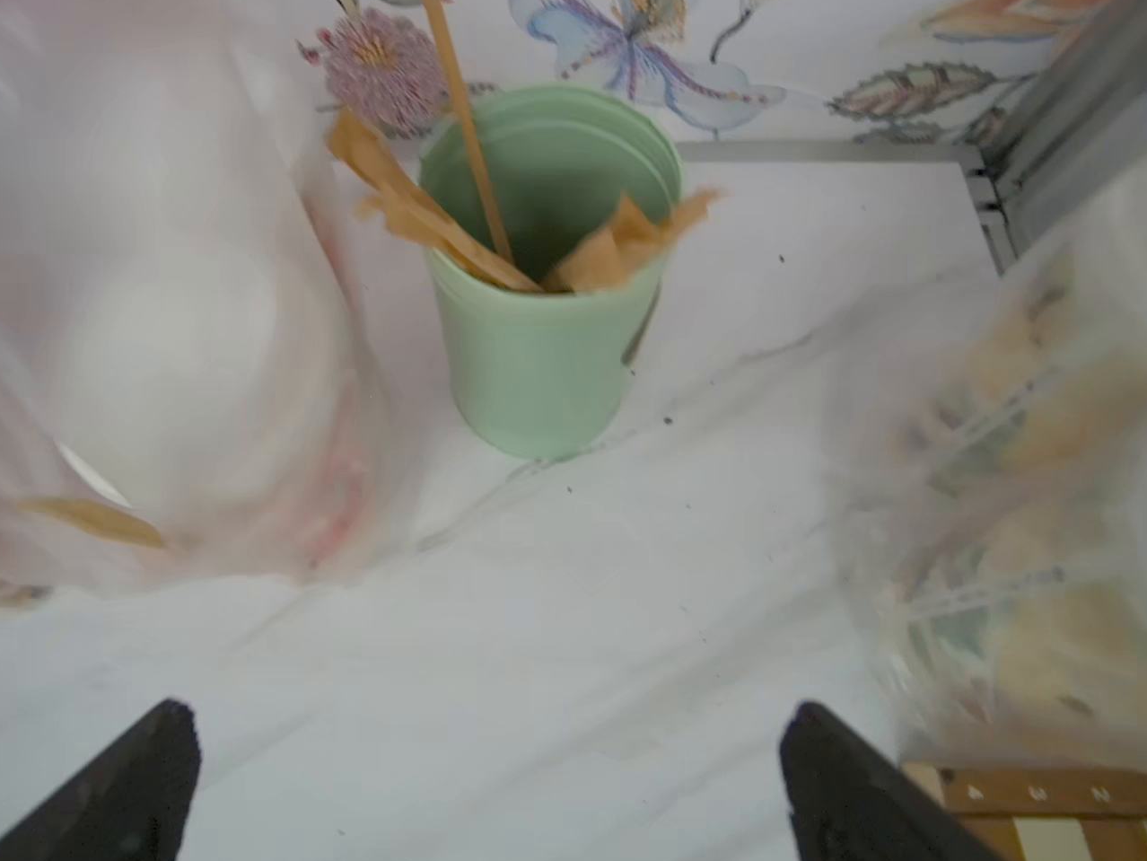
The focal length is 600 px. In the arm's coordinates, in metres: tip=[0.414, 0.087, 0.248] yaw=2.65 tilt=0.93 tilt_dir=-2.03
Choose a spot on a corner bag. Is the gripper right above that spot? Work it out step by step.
Corner bag: at (1135, 487)
Going straight down, the gripper lands at: (510, 730)
Gap right in the image ≈ 0.206 m
Gap up in the image ≈ 0.067 m
Image right, in the arm's axes = (cos(yaw), sin(yaw)) = (cos(2.65), sin(2.65)) = (-0.882, 0.472)
Image up, in the arm's axes = (-sin(yaw), cos(yaw)) = (-0.472, -0.882)
Move = gap right * image right + gap up * image up = 0.206 * (-0.882, 0.472) + 0.067 * (-0.472, -0.882) = (-0.213, 0.038) m
Target = tip + move = (0.414, 0.087) + (-0.213, 0.038) = (0.201, 0.125) m
Distance to move = sqrt((-0.213)^2 + 0.038^2) = 0.216 m
Lined up (within 0.02 m)? 0.216 >= 0.02, so no
